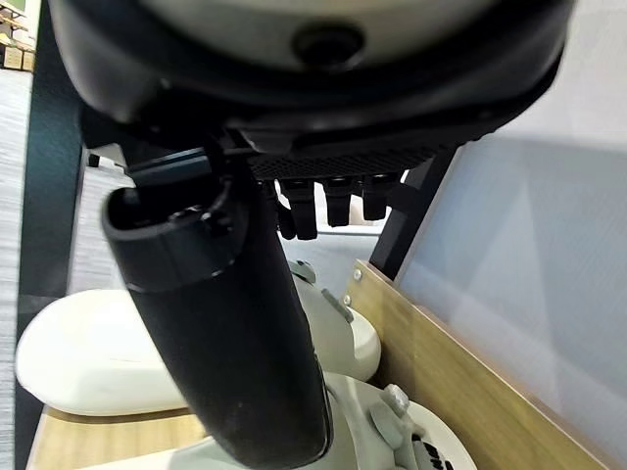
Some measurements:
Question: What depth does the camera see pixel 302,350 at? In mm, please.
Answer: It's roughly 76 millimetres from the lens.

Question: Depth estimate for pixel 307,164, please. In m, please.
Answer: Estimated at 0.07 metres.

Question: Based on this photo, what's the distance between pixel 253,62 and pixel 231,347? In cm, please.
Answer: The distance is about 5 centimetres.

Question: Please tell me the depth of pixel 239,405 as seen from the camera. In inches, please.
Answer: Pixel 239,405 sits about 3 inches away.

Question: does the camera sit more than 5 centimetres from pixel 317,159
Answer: Yes

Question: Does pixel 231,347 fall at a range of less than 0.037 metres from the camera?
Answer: No

